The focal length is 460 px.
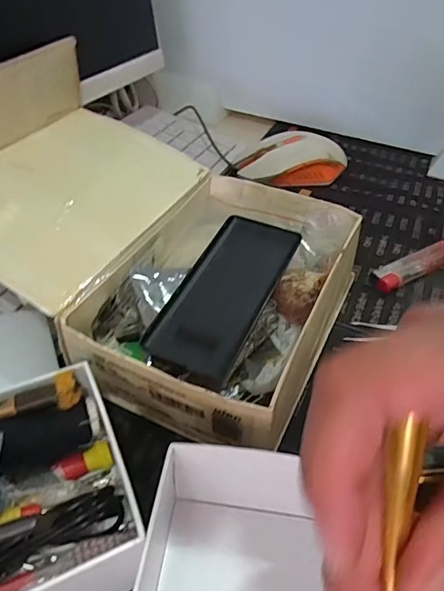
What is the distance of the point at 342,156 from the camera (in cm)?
49.2

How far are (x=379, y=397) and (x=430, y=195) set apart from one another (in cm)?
42.7

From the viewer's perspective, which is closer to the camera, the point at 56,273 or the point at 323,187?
the point at 56,273

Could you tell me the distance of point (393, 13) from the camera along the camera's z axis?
39.6 centimetres

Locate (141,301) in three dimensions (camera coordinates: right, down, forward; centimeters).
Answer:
(-5.0, 0.4, 28.7)

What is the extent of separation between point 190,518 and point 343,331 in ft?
0.55

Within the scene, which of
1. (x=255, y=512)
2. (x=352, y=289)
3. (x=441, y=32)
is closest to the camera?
(x=255, y=512)

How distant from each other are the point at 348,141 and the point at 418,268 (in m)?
0.24

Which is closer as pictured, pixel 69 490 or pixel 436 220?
pixel 69 490

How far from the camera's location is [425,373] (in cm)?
10.9

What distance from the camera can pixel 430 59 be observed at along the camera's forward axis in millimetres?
453

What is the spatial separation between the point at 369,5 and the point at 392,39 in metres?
0.05

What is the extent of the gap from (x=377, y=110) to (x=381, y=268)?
11.75 inches

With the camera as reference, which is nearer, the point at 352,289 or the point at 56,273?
the point at 56,273

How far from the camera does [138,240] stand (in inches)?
12.23

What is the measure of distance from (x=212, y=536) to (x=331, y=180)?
1.201ft

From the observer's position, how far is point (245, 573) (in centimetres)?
21.6

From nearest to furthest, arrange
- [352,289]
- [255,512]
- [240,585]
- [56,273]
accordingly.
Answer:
[240,585] < [255,512] < [56,273] < [352,289]

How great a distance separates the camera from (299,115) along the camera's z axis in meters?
0.64

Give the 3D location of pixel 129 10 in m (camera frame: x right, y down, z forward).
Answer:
(-0.096, -0.297, 0.481)

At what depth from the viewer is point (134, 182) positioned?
33.4 cm

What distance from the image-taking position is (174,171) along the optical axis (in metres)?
0.36

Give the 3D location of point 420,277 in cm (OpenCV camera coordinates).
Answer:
(15.9, -1.5, 37.0)
